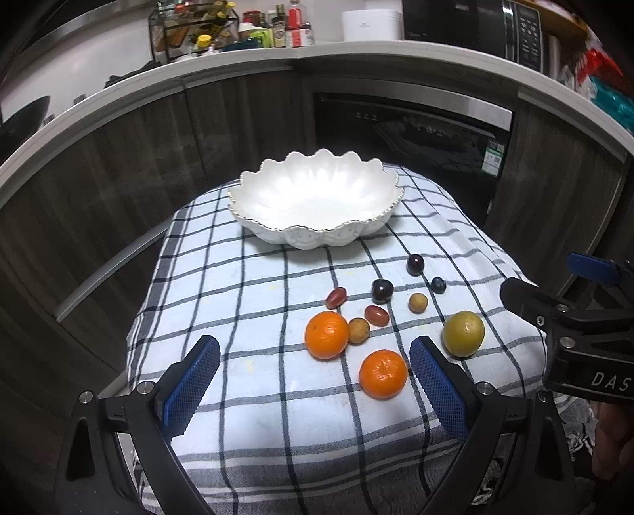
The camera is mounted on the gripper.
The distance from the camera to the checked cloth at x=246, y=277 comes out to 325 mm.
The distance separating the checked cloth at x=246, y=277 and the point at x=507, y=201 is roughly 608 mm.
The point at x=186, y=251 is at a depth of 370 mm.
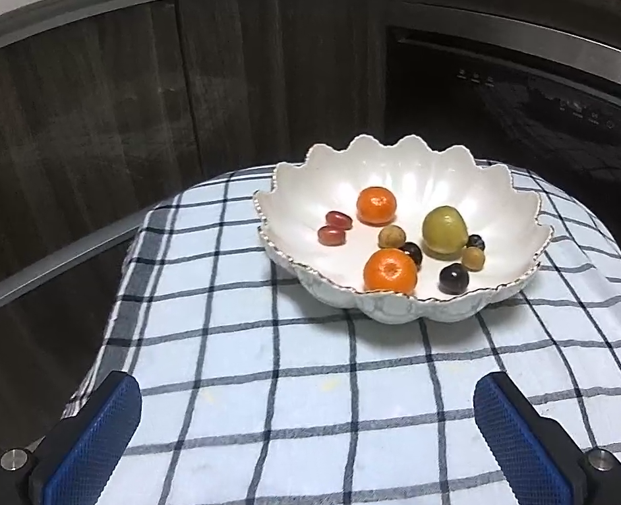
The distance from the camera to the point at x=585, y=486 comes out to 56 mm.
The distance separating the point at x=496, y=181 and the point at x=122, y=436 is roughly 437 mm.
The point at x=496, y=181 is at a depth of 418 mm.
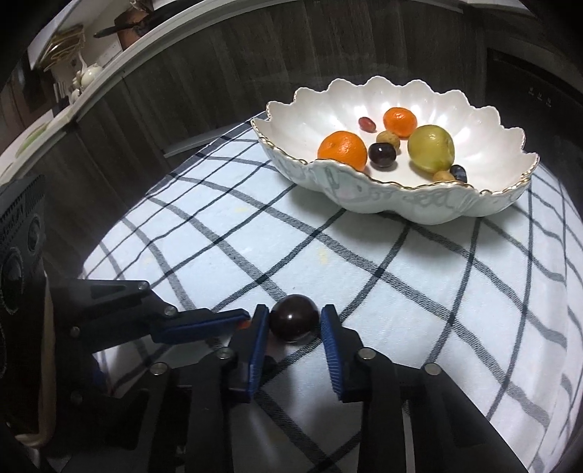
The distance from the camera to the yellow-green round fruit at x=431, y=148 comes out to 153 mm.
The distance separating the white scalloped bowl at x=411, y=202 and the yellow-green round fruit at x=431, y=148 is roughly 95 mm.
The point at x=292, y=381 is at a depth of 110 mm.
